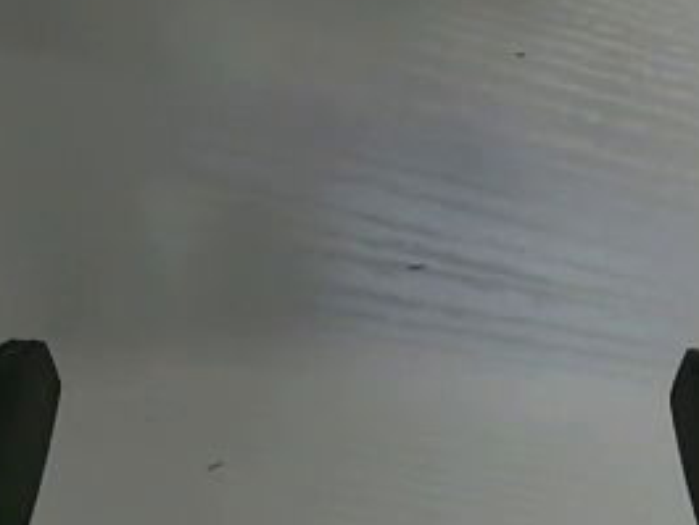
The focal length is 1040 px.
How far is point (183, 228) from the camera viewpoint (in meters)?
0.208

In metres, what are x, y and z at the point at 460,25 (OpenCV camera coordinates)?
(0.020, -0.044, 0.189)

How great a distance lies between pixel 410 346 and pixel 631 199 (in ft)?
0.181

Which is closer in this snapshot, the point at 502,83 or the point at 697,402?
the point at 697,402

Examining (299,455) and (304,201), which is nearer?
(304,201)

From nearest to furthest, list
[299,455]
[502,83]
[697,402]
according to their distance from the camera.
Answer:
[697,402]
[502,83]
[299,455]

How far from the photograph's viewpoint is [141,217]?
20.7 centimetres

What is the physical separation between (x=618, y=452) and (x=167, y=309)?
0.105 meters

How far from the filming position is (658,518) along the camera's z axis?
24.2cm

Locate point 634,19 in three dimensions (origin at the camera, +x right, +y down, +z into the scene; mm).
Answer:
(53, -45, 188)

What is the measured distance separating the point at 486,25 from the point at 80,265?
94 millimetres

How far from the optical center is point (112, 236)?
208 millimetres

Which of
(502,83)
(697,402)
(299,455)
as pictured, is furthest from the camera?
(299,455)

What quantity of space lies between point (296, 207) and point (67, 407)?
0.229 feet

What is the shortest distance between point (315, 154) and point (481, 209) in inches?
1.37

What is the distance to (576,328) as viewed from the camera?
21.9 cm

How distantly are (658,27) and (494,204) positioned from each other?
46 mm

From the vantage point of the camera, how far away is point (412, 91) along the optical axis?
195 millimetres

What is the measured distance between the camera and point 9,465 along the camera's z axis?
0.135 meters

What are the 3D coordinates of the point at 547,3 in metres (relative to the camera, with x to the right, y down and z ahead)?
(0.036, -0.047, 0.187)

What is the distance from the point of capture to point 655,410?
228mm

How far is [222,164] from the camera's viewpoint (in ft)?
0.662
